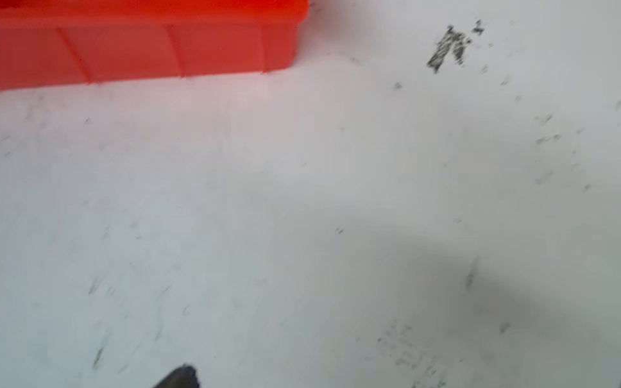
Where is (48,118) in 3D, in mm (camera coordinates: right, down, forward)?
(-138, -41, 275)

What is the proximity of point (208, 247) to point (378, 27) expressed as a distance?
182mm

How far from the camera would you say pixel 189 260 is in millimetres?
252

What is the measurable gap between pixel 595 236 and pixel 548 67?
13.2 centimetres

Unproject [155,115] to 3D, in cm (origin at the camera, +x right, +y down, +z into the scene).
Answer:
(-8.6, -4.5, 27.9)

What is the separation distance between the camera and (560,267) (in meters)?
0.25

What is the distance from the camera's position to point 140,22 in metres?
0.23

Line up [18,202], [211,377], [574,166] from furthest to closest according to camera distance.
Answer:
[574,166] → [18,202] → [211,377]

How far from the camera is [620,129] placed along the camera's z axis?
0.29 m

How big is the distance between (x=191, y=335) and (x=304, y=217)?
0.250ft

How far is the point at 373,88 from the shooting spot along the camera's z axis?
0.959 ft

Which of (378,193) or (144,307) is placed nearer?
(144,307)

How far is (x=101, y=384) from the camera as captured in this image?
0.764 ft

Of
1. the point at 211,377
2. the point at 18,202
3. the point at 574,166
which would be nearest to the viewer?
the point at 211,377

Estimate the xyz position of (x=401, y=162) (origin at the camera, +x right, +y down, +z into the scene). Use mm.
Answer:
(60, -19, 275)

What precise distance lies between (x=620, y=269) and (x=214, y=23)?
0.29 meters

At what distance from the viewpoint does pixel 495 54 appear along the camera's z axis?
0.31m

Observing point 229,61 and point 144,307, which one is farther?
point 229,61

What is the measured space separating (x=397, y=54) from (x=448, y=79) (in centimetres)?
4.1

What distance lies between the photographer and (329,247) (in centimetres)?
25.5

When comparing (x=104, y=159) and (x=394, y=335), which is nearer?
(x=394, y=335)

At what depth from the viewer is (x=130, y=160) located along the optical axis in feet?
0.88

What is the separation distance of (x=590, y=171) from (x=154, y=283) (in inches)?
11.15
